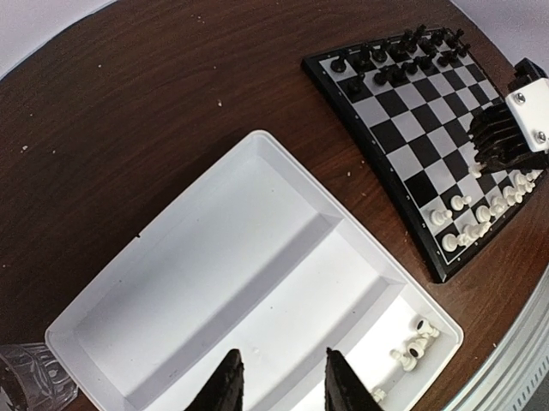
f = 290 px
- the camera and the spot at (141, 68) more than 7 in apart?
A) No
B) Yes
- B
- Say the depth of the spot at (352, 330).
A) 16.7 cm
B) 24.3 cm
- B
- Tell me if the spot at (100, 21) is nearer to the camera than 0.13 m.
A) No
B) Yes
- A
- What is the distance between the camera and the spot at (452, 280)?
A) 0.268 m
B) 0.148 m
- A
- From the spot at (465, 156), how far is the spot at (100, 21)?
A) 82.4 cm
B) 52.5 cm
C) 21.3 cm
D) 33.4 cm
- B
